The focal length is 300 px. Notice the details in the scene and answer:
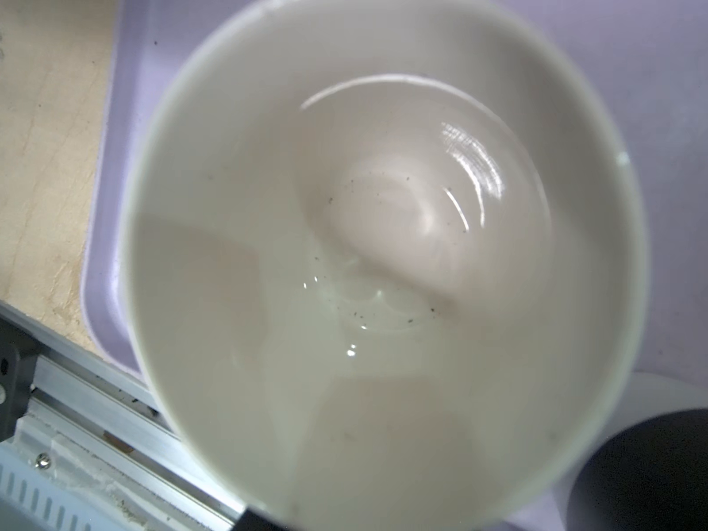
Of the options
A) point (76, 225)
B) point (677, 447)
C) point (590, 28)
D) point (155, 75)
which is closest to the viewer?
point (677, 447)

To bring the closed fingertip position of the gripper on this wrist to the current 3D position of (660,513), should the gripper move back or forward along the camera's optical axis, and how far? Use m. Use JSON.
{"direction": "back", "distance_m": 0.025}

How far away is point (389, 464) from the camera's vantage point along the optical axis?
2.86 inches

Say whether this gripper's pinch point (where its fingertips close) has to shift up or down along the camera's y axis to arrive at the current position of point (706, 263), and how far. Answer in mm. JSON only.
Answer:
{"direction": "up", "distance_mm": 50}

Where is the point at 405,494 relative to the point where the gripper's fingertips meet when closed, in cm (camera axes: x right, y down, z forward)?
(1.2, -0.3, -3.0)

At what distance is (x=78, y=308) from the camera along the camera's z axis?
0.179 m

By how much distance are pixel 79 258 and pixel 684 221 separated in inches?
11.36

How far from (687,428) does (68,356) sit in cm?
28.8

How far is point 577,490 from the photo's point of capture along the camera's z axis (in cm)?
9.4

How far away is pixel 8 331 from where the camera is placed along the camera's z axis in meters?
0.188

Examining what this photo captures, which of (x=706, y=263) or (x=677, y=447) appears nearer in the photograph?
(x=677, y=447)

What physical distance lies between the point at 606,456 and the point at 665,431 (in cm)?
1.6

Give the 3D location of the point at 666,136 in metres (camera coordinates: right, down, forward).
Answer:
(0.111, -0.043, 0.106)

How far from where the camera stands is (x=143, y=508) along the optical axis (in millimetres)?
184

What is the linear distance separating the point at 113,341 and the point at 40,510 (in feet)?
0.479

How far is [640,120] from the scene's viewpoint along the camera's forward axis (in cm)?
10.8

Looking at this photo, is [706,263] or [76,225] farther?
[76,225]

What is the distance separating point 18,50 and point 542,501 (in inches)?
13.53

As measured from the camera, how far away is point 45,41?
0.533 ft

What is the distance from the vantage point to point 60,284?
180 millimetres

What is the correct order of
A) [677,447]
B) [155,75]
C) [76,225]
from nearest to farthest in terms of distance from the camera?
1. [677,447]
2. [155,75]
3. [76,225]

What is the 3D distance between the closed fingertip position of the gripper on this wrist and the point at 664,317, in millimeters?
123

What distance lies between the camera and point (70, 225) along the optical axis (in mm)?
173

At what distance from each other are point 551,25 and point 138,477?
300 mm

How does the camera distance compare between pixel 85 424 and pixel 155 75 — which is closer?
pixel 155 75

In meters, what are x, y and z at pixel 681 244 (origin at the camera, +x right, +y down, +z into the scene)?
(0.119, -0.007, 0.109)

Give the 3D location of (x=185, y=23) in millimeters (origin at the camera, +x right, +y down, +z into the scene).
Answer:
(-80, -108, 140)
